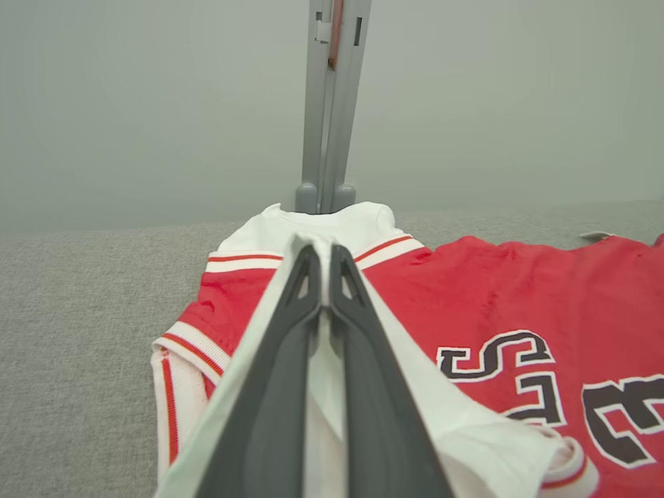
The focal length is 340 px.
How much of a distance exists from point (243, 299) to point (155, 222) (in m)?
0.459

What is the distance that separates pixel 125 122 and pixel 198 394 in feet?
1.516

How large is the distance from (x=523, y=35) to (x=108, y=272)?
2.130 feet

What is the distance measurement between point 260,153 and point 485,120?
402mm

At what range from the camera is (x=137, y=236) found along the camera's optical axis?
0.870 feet

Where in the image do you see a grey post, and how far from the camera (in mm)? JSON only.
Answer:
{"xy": [331, 104], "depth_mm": 529}

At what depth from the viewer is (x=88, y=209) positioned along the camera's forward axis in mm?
530

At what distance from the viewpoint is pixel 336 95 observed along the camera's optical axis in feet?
1.701

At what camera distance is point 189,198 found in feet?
1.860

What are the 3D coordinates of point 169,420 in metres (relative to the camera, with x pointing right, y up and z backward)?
(-0.074, -0.078, -0.149)

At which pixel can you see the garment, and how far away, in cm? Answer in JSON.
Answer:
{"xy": [528, 290], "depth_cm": 23.1}

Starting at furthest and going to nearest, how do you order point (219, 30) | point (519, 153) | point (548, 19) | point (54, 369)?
point (519, 153) → point (548, 19) → point (219, 30) → point (54, 369)

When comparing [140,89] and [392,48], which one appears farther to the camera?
[392,48]

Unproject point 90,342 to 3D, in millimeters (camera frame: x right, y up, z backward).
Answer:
(-132, -51, -176)

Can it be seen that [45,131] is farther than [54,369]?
Yes

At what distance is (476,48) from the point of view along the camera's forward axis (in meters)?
0.517

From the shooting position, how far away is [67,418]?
0.145 m

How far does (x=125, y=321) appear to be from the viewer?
189 mm

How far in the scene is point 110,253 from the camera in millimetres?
240
